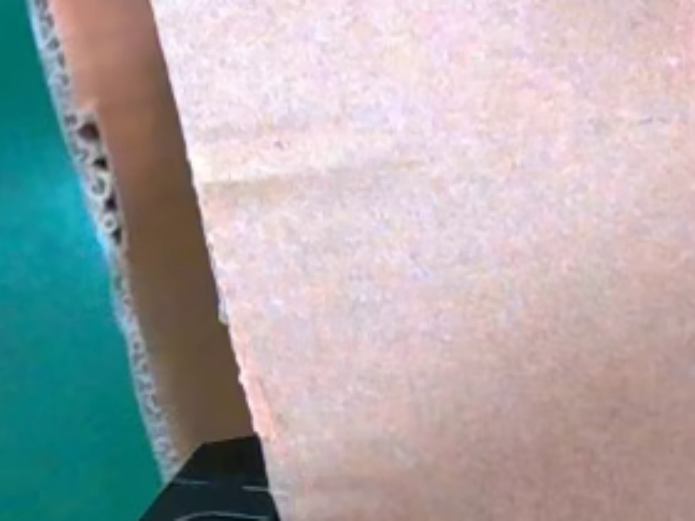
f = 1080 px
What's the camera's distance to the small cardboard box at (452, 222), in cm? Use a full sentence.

The camera sees the small cardboard box at (452, 222) at a depth of 11.5 centimeters.

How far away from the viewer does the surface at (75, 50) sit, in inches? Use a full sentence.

From where the picture was taken, the surface at (75, 50) is about 8.9 inches away.

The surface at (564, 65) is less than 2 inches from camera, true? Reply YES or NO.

NO.

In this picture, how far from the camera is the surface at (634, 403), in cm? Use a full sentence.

The range from the camera to the surface at (634, 403) is 11.7 centimeters.

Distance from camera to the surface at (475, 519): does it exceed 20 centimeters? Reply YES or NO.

NO.

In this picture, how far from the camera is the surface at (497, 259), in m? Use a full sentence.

The surface at (497, 259) sits 0.115 meters from the camera.

